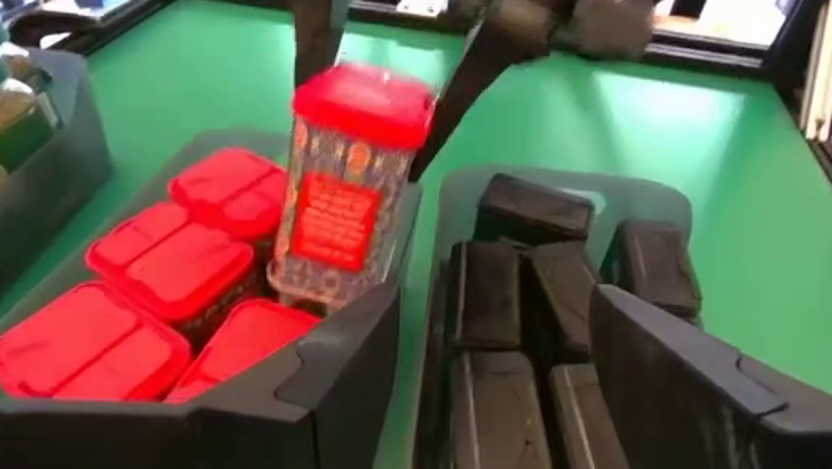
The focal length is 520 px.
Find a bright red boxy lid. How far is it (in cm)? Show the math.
Location: (362, 106)
Endpoints: (304, 84), (430, 122)
Span in the image = √((430 - 304)² + (122 - 84)²) = 132 px
True span ≈ 4.9 cm
Distance from the camera = focal length × true span / span in the image = 520 × 4.9 / 132 = 19.3 cm
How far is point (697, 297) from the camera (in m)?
0.222
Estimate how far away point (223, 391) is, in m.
0.062
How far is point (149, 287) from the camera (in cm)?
21.3
